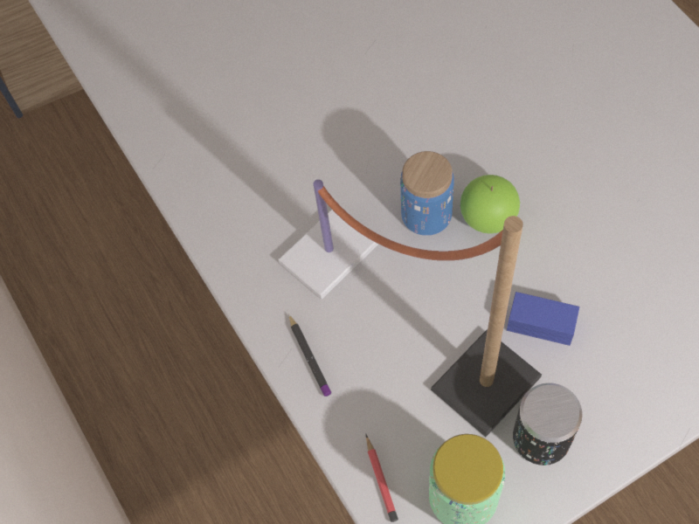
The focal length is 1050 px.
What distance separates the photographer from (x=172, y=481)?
6.842 ft

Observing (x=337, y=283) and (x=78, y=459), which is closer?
(x=337, y=283)

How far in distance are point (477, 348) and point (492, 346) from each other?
0.503ft

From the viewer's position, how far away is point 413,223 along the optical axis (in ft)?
4.79

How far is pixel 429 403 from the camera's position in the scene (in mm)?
1378

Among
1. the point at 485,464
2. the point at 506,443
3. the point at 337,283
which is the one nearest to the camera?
the point at 485,464

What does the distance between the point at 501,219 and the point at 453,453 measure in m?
0.37

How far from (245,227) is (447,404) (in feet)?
1.27

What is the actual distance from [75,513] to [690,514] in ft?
3.79

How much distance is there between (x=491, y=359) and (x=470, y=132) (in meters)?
0.42

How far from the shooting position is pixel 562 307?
138.3cm

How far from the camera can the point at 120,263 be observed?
2.31 metres

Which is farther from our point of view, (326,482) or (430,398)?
(326,482)

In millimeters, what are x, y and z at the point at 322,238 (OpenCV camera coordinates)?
(-36, -32, 1439)

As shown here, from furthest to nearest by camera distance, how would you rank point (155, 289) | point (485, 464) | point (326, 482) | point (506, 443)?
1. point (155, 289)
2. point (326, 482)
3. point (506, 443)
4. point (485, 464)

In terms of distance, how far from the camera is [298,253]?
4.821 feet

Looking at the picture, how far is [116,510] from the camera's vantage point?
1.97m

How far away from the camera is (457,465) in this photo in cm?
119.7

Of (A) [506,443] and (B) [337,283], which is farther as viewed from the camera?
(B) [337,283]

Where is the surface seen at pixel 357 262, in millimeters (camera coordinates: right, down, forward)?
(12, 1, 1466)

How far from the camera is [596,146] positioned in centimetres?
153.5

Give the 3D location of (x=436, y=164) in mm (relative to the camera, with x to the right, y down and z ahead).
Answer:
(116, -129, 1397)

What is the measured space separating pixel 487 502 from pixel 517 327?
28.2 centimetres
